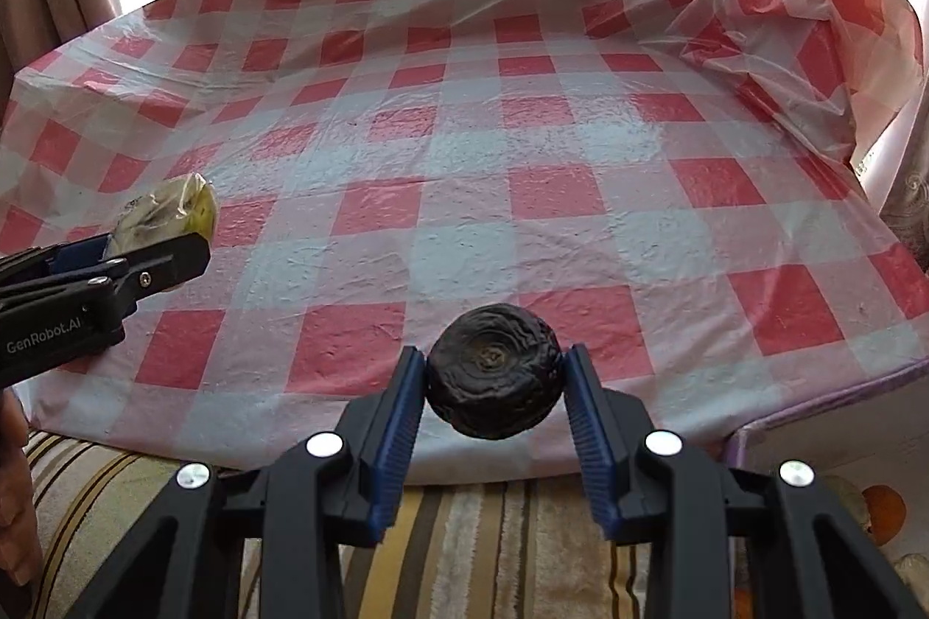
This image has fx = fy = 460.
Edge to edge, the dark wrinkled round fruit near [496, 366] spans 4 centimetres.
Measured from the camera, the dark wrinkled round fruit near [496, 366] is 11 centimetres away.
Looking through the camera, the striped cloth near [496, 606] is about 12 centimetres away.
